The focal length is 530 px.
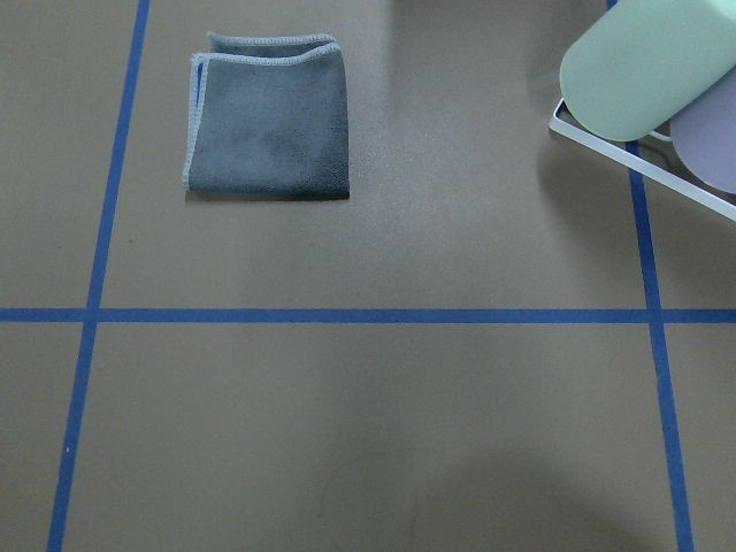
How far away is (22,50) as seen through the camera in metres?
0.447

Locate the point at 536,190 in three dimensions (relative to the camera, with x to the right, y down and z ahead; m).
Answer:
(0.125, -0.063, 0.397)

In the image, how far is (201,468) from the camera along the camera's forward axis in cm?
35.2

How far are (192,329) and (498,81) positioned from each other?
0.993 ft

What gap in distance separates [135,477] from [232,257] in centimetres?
16.2

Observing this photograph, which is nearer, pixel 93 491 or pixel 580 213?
pixel 93 491

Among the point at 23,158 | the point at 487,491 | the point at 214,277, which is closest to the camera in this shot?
the point at 487,491

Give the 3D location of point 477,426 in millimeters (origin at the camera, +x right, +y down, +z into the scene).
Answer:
(72, 101, 354)

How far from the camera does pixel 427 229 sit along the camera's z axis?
39.2cm

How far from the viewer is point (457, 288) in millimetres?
379

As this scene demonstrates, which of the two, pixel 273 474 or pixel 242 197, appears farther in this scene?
pixel 242 197

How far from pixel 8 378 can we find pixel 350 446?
0.804 feet

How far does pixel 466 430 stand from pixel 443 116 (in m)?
0.236

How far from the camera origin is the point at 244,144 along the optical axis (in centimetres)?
40.3

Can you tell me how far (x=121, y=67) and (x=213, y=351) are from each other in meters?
0.254

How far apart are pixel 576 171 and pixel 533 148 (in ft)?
0.121

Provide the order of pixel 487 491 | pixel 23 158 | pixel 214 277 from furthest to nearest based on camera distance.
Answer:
pixel 23 158 > pixel 214 277 > pixel 487 491

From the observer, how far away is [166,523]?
34.3 cm

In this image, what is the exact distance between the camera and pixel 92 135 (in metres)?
0.422

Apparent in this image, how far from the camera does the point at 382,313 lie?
1.234ft

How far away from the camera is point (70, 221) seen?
40.3cm

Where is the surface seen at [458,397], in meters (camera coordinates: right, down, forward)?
(0.060, 0.083, 0.359)

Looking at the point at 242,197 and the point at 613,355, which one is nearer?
the point at 613,355
